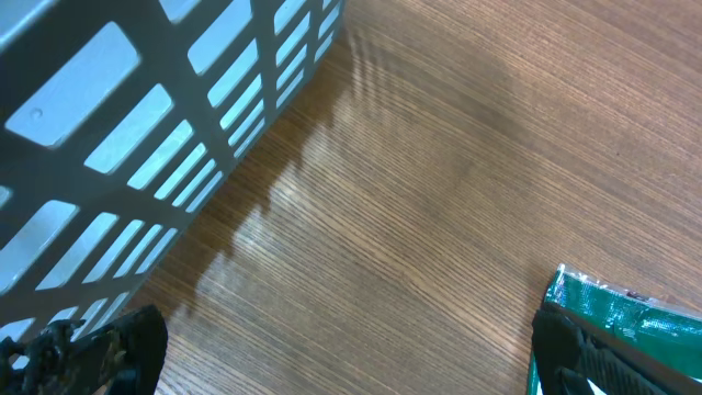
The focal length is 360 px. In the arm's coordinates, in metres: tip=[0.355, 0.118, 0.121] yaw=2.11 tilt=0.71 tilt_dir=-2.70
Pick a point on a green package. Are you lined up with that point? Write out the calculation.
Green package: at (656, 325)
Going straight down, the gripper lands at: (331, 304)
Error right in the picture ≈ 0.217 m
Error up in the picture ≈ -0.011 m
Picture right, in the arm's axes = (cos(yaw), sin(yaw)) = (cos(2.11), sin(2.11)) = (-0.513, 0.858)
Picture up, in the arm's axes = (-sin(yaw), cos(yaw)) = (-0.858, -0.513)
Move = error right · picture right + error up · picture up = 0.217 · (-0.513, 0.858) + (-0.011) · (-0.858, -0.513) = (-0.102, 0.192) m
New position = tip + move = (0.355, 0.118) + (-0.102, 0.192) = (0.253, 0.310) m
Length of the move = √((-0.102)² + 0.192²) = 0.217 m
Lined up (within 0.02 m)? 0.217 ≥ 0.02, so no
